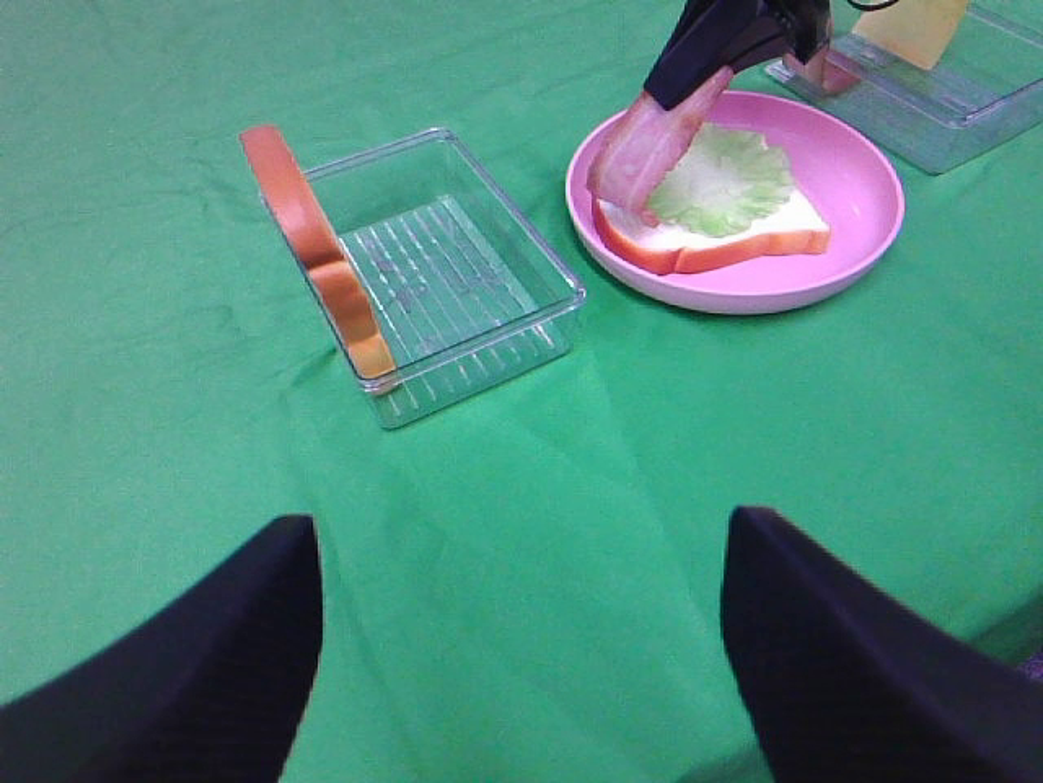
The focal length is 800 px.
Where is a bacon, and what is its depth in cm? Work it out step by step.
Location: (649, 137)
Opposite edges: (624, 113), (688, 146)
Size in pixels = sqrt((688 - 624)^2 + (146 - 113)^2) = 72 px
Real size: about 4.2 cm
Distance = focal length * real size / size in pixels = 800 * 4.2 / 72 = 46.7 cm
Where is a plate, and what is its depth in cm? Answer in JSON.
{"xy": [841, 172], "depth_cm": 54.6}
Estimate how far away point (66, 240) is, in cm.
56.5
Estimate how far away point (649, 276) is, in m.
0.475
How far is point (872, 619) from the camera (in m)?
0.086
